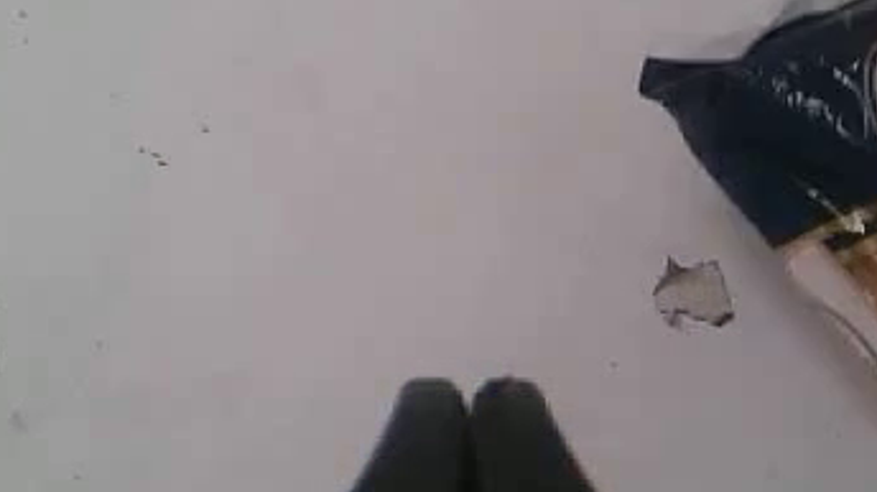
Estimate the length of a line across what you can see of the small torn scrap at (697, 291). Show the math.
True size ≈ 1.9 cm
Edge pixels: (653, 294), (724, 290)
Apparent size = sqrt((724 - 653)^2 + (294 - 290)^2) = 71 px
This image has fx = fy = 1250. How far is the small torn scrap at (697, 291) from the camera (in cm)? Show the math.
Depth = focal length * true size / apparent size = 1250 * 1.9 / 71 = 33.5 cm
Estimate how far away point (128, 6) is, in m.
0.361
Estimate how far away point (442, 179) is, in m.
0.332
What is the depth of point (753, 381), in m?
0.301
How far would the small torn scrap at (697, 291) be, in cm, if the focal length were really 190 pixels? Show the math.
Depth = focal length * true size / apparent size = 190 * 1.9 / 71 = 5.1 cm
